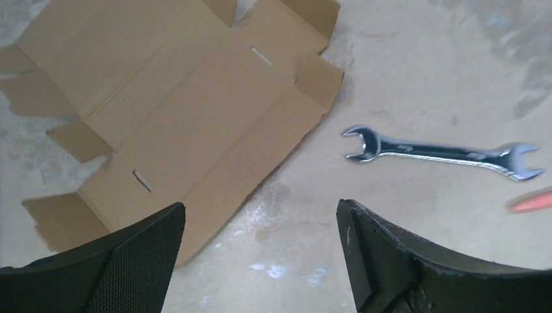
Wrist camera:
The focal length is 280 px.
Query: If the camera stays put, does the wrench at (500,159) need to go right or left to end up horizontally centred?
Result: left
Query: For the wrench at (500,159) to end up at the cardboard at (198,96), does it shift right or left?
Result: left
